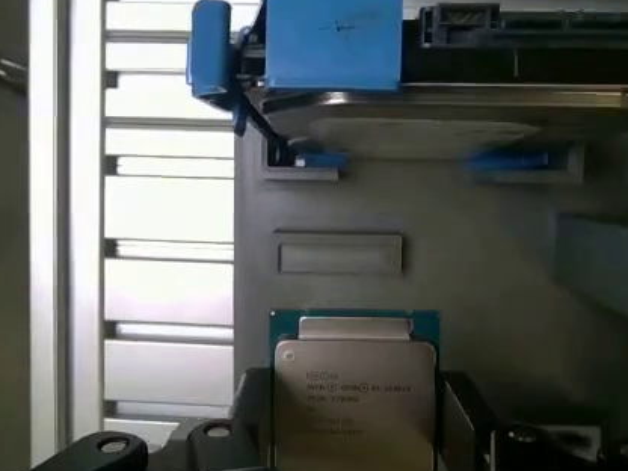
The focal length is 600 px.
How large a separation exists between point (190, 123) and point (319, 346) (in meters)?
0.162

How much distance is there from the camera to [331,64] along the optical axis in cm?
11.1

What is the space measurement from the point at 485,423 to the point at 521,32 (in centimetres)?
7.9

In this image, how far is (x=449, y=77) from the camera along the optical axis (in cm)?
11.7

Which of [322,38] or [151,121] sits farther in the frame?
[151,121]

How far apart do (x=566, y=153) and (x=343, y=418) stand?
142mm

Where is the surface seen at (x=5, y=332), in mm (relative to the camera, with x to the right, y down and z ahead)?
(-599, 189, 1142)

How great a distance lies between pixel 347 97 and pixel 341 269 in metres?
0.147

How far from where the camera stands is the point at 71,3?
27.4 centimetres

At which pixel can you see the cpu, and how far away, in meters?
(352,402), 0.147 meters

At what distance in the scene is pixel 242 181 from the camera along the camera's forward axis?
26.9cm

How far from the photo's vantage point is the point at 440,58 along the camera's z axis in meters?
0.116

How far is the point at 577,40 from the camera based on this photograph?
11.5cm

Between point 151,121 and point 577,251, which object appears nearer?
point 577,251

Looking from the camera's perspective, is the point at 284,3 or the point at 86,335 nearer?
the point at 284,3

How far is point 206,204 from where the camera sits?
277 mm

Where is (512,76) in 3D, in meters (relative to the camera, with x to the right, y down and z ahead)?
(0.039, -0.031, 0.116)

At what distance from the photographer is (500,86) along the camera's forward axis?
4.62 inches
